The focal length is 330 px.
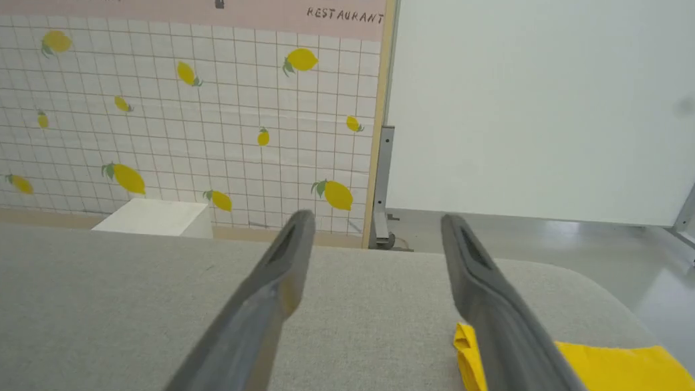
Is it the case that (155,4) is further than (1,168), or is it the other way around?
(1,168)

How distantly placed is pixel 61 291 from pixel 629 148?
1.429m

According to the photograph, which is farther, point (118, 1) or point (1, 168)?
point (1, 168)

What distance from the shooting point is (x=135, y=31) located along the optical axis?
2.582 feet

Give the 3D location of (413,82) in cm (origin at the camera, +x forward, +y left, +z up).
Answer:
(97.6, -20.1, 33.9)

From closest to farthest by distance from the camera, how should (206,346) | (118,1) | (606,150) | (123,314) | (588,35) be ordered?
(206,346) < (123,314) < (118,1) < (588,35) < (606,150)

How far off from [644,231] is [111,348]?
171.3 centimetres

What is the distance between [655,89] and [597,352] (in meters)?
1.078

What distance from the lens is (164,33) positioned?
2.584ft

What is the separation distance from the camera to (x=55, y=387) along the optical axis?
0.838 ft

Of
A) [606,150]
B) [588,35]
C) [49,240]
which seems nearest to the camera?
[49,240]

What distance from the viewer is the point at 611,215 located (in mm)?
1138

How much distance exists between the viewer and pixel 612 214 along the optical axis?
1135 mm

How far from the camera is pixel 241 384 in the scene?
0.062 metres

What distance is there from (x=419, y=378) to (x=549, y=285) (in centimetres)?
24.8

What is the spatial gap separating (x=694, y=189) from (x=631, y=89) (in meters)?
0.478

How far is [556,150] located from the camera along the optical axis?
1.042 meters

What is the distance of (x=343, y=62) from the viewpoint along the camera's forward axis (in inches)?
31.32

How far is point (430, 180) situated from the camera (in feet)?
3.647

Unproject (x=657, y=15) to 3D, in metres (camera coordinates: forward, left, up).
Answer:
(0.851, -0.889, 0.516)

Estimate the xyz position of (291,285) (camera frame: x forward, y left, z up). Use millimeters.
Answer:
(88, 14, -24)

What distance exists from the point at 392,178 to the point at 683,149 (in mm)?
987

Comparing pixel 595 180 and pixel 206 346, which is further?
pixel 595 180
